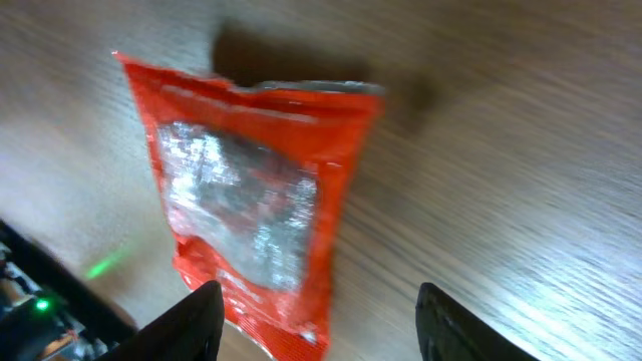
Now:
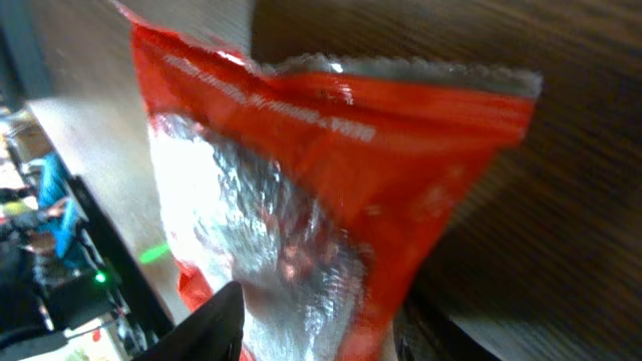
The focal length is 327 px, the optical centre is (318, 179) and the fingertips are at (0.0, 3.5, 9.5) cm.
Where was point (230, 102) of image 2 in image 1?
[220, 111]
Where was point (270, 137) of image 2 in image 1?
[252, 128]
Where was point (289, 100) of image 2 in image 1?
[261, 107]
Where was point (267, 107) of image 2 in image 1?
[246, 112]
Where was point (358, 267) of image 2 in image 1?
[315, 191]
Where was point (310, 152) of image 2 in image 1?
[280, 133]
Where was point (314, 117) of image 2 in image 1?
[279, 114]
